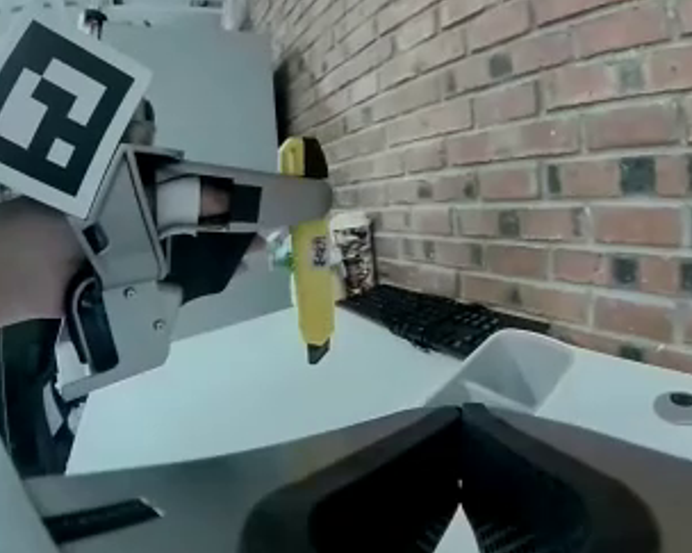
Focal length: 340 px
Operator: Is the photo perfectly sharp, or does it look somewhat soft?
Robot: The photo looks somewhat soft, with fine details slightly blurred.
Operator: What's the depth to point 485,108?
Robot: The estimated depth of point 485,108 from the camera is 17.0 inches.
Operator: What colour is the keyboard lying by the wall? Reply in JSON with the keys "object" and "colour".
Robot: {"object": "keyboard", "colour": "black"}
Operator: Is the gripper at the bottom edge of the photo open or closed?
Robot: Closed, or nearly so
